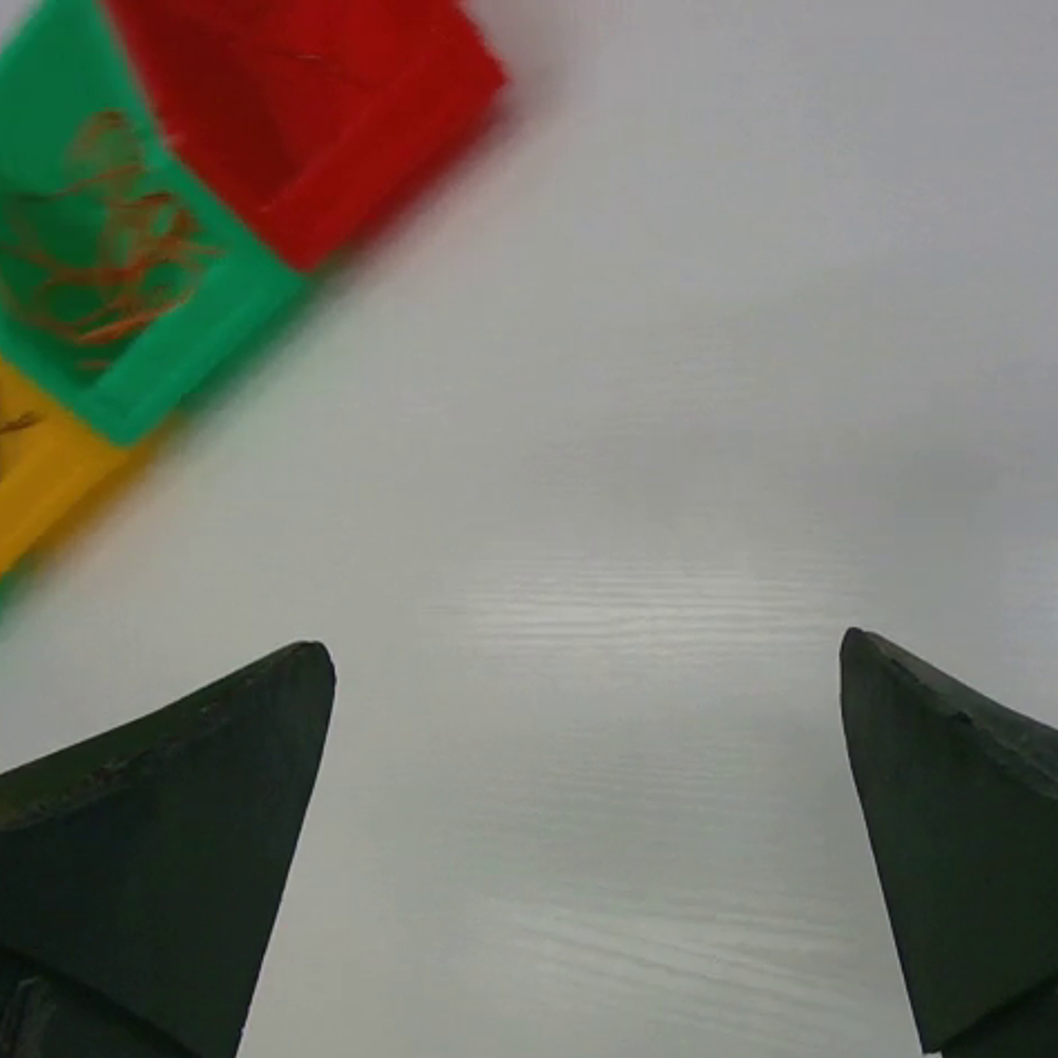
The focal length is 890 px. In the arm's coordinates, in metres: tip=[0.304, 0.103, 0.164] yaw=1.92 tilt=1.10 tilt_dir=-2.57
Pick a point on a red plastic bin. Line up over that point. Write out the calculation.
Red plastic bin: pixel (309, 110)
Spot straight below the gripper: (790, 676)
Gap right in the image: about -0.200 m
Gap up in the image: about 0.256 m
Image right, in the arm's axes = (cos(yaw), sin(yaw)) = (cos(1.92), sin(1.92)) = (-0.342, 0.940)
Image up, in the arm's axes = (-sin(yaw), cos(yaw)) = (-0.940, -0.342)
Move = gap right * image right + gap up * image up = -0.200 * (-0.342, 0.940) + 0.256 * (-0.940, -0.342) = (-0.172, -0.276) m
Target = tip + move = (0.304, 0.103) + (-0.172, -0.276) = (0.132, -0.173) m
Distance to move = sqrt((-0.172)^2 + (-0.276)^2) = 0.325 m
Lined up before the move (within 0.02 m)? 0.325 >= 0.02, so no
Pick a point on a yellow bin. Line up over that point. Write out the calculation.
Yellow bin: pixel (36, 456)
Spot straight below the gripper: (790, 676)
Gap right in the image: about -0.328 m
Gap up in the image: about 0.105 m
Image right, in the arm's axes = (cos(yaw), sin(yaw)) = (cos(1.92), sin(1.92)) = (-0.342, 0.940)
Image up, in the arm's axes = (-sin(yaw), cos(yaw)) = (-0.940, -0.342)
Move = gap right * image right + gap up * image up = -0.328 * (-0.342, 0.940) + 0.105 * (-0.940, -0.342) = (0.013, -0.344) m
Target = tip + move = (0.304, 0.103) + (0.013, -0.344) = (0.317, -0.241) m
Distance to move = sqrt(0.013^2 + (-0.344)^2) = 0.344 m
Lined up before the move (within 0.02 m)? 0.344 >= 0.02, so no
